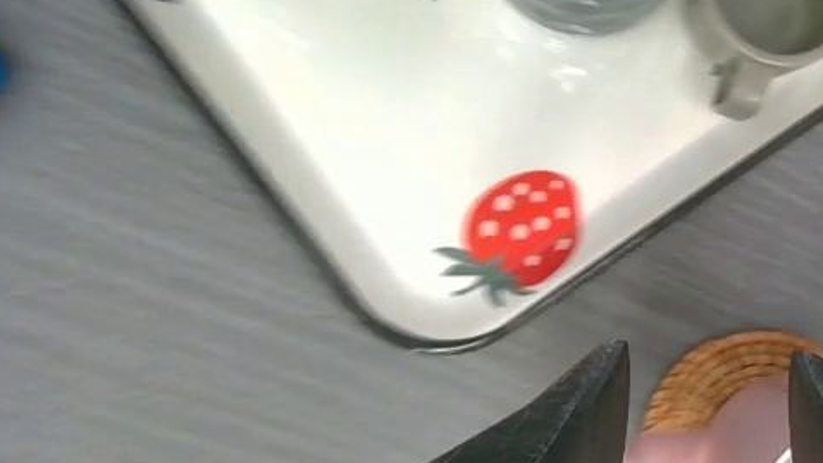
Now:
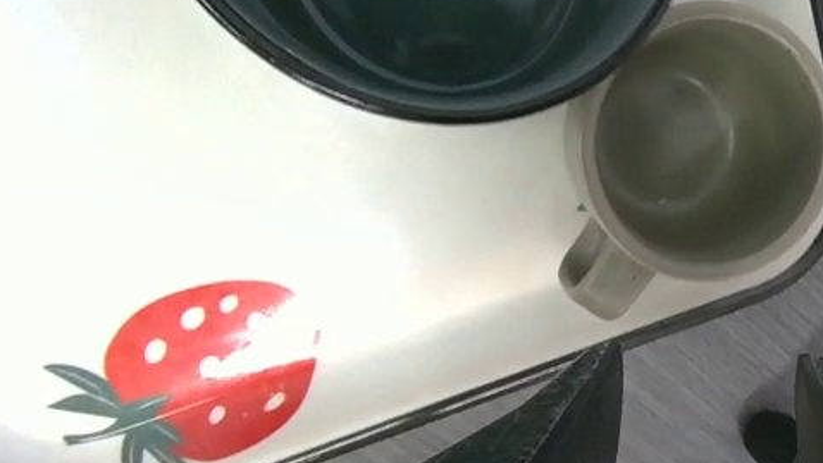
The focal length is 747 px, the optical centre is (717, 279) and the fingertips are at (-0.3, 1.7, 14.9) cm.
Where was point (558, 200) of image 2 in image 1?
[698, 66]
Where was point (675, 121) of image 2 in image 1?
out of view
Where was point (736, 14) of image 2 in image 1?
out of view
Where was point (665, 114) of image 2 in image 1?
out of view
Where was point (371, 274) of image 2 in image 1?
[597, 150]
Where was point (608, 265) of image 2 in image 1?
[742, 70]
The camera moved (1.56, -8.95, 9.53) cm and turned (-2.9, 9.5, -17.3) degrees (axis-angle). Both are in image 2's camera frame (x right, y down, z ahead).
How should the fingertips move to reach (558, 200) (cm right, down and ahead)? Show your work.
Same point in image 1: (698, 66)
Lens distortion: small
With the camera's turn undone = (698, 66) rotated by (2.9, -9.5, 17.3) degrees = (645, 8)
Disparity in y = 8 - 200 = -192 px
Pixels from centre = 8 - 279 = -271 px
Depth = (focal length * move down - pixels from centre * move ahead) / disparity = (747 * (-8.95) - (-271) * 9.53) / (-192) = (-6685.65 - (-2582.63)) / (-192) = -4103.02 / (-192) = 21.4 cm
Right of the camera = (x - centre x) * depth / focal length = (558 - 717) * 21.4 / 747 = -4.6 cm
Down from the camera = (y - centre y) * depth / focal length = (200 - 279) * 21.4 / 747 = -2.3 cm
Offset = (right, down, depth) - fingertips = (-4.6, -2.3, 21.4) - (-0.3, 1.7, 14.9) = (-4.3, -4.0, 6.5) cm
If I closed now, would that point be between the fingertips? no
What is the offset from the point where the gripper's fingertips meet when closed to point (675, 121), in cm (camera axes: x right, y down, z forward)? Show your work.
Same point in image 1: out of view, so can't triangulate
Depth ~ 22.3 cm
Right of the camera = (x - centre x) * depth / focal length = (675 - 717) * 22.3 / 747 = -1.3 cm
Down from the camera = (y - centre y) * depth / focal length = (121 - 279) * 22.3 / 747 = -4.7 cm
Offset = (right, down, depth) - fingertips = (-1.3, -4.7, 22.3) - (-0.3, 1.7, 14.9) = (-1.0, -6.4, 7.4) cm
If I closed now, would that point be between the fingertips? no
